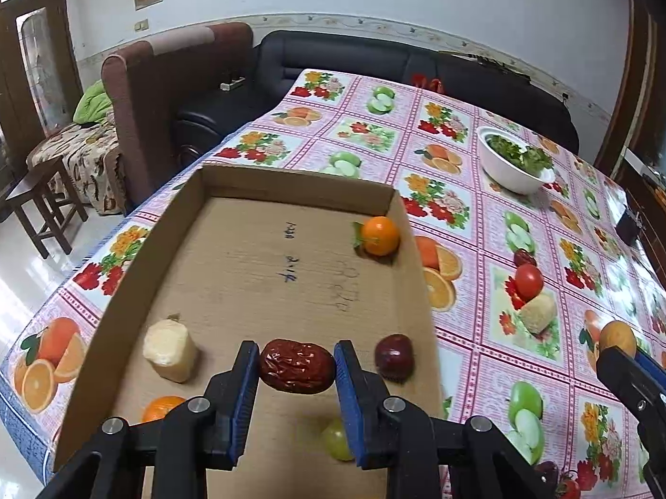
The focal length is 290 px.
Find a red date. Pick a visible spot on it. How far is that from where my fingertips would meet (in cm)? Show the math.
Where the fingertips would meet: pixel (295, 350), depth ≈ 13.1 cm
Red date: pixel (290, 366), depth ≈ 11.1 cm
Ahead = object depth − fingertip depth = 11.1 − 13.1 = -2.0 cm
Right of the fingertips ≈ -0.2 cm
Down from the fingertips ≈ 0.1 cm
Total distance = √(ahead² + right² + down²) = √((-2.0)² + (-0.2)² + 0.1²) = 2.0 cm
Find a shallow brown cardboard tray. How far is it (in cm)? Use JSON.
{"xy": [221, 259], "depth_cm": 24.3}
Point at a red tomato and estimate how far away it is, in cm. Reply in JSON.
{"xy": [528, 280], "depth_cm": 21.7}
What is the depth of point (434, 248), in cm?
27.1
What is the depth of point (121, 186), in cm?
131.1
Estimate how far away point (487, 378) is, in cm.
18.2
